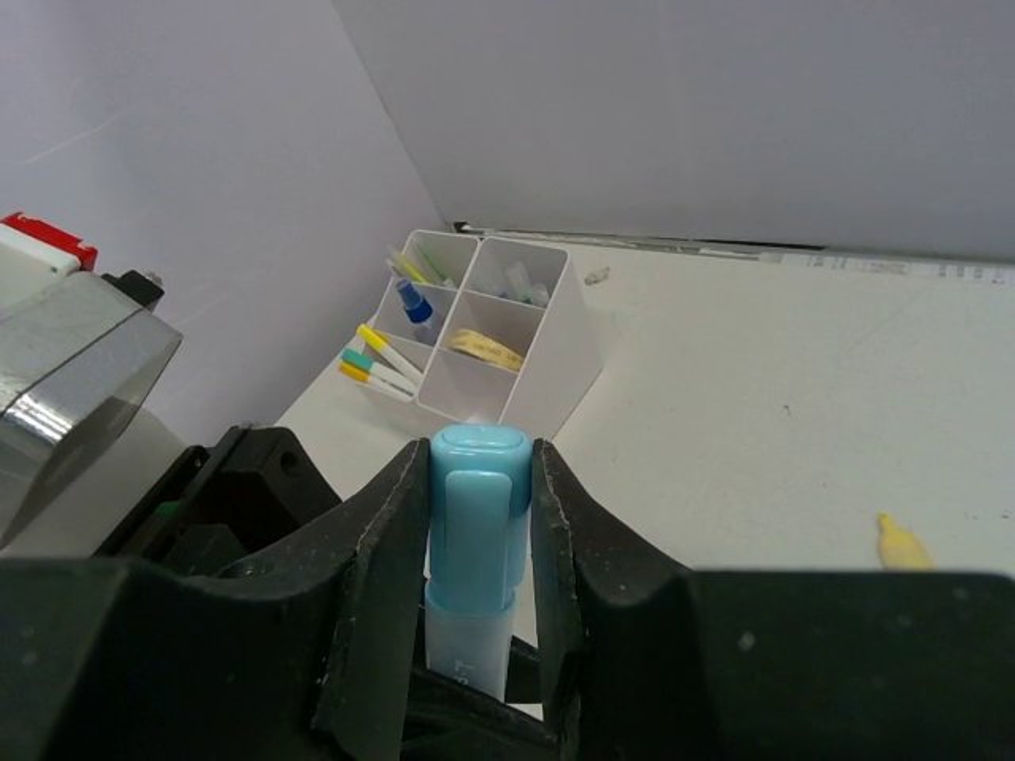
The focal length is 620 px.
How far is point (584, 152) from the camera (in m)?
0.68
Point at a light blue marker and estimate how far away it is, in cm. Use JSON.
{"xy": [481, 463], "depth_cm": 13.3}
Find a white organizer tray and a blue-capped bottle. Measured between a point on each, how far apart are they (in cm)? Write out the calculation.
White organizer tray: pixel (463, 389), depth ≈ 55.8 cm
Blue-capped bottle: pixel (428, 324), depth ≈ 57.4 cm
Offset across the image ≈ 6.9 cm
Depth offset = 57.4 - 55.8 = 1.6 cm
Distance = sqrt(offset across the image^2 + depth offset^2) = sqrt(6.9^2 + 1.6^2) = 7.1 cm
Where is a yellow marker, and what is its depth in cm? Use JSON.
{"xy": [900, 550], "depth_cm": 37.7}
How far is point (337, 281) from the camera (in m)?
0.79
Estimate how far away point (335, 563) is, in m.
0.08
